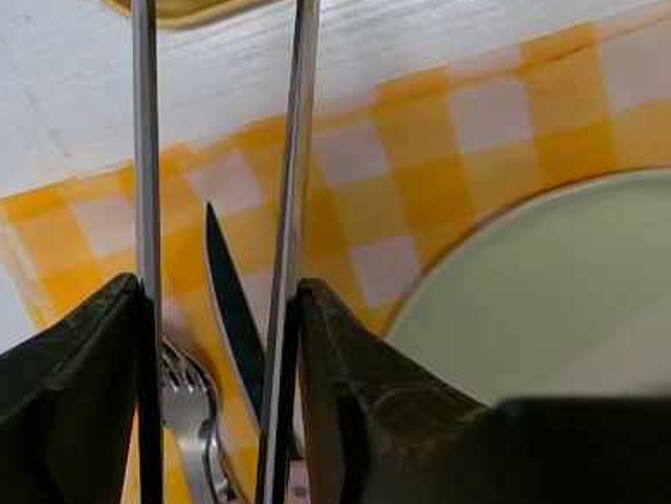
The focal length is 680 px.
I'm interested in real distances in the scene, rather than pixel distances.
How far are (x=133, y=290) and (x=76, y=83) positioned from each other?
162 mm

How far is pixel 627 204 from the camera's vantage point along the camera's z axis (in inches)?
9.88

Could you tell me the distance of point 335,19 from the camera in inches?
9.63

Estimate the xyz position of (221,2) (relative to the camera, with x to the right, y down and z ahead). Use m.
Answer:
(-0.041, -0.090, 0.237)

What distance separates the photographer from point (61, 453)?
0.08 m

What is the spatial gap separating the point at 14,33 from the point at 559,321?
24.0 cm

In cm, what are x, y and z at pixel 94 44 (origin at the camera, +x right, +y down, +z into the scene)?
(-9.4, -8.2, 25.2)

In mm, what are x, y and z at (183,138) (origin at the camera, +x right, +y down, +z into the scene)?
(-60, -45, 262)

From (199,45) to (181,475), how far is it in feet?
0.61

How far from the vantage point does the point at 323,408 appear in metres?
0.10

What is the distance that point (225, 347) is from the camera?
11.27 inches

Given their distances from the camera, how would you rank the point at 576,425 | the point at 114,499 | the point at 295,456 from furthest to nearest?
the point at 295,456, the point at 114,499, the point at 576,425

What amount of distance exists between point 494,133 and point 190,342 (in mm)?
148

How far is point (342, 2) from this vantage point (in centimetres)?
24.2

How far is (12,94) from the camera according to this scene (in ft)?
0.85

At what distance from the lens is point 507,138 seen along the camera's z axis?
0.800 ft

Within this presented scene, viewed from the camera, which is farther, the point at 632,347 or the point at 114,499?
the point at 632,347

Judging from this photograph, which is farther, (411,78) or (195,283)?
(195,283)

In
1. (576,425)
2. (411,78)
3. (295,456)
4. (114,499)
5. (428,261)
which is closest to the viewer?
(576,425)

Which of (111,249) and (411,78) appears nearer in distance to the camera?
(411,78)

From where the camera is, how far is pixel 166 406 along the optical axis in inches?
11.32

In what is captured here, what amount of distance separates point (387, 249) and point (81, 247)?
0.12 m
